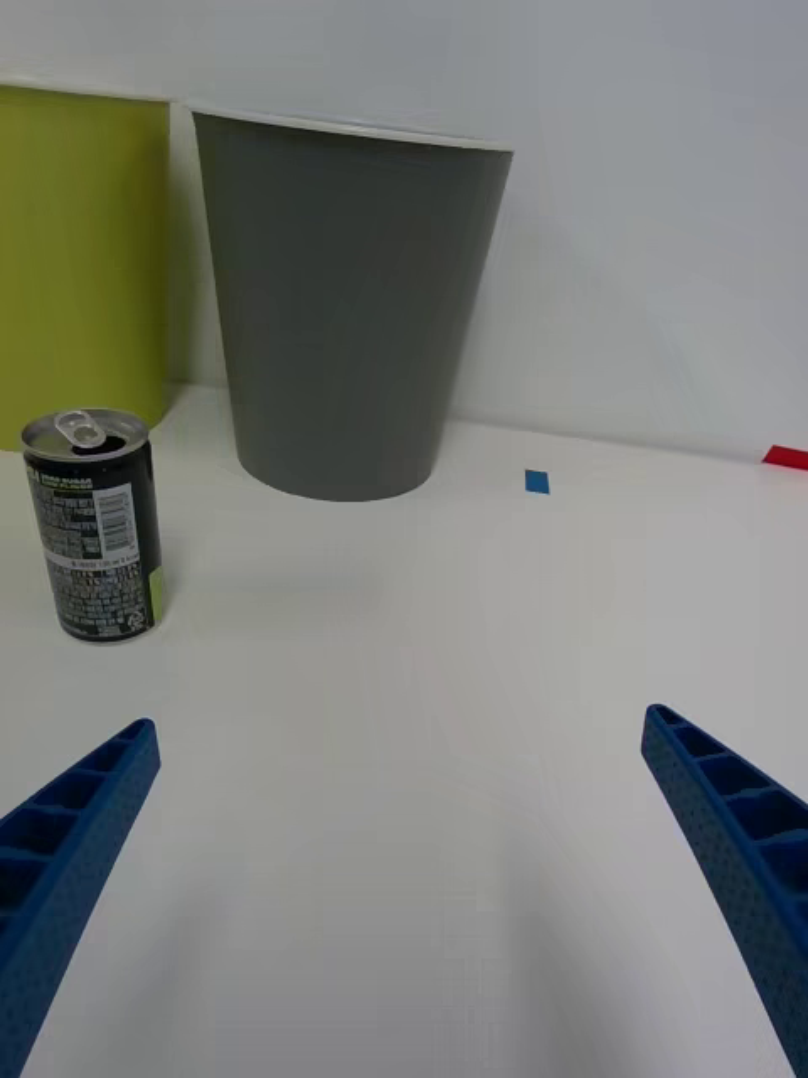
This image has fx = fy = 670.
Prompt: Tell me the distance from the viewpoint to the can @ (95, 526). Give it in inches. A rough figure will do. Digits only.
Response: 11

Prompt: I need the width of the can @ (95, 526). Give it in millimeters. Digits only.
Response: 50

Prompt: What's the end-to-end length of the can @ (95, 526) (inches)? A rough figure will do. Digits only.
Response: 4

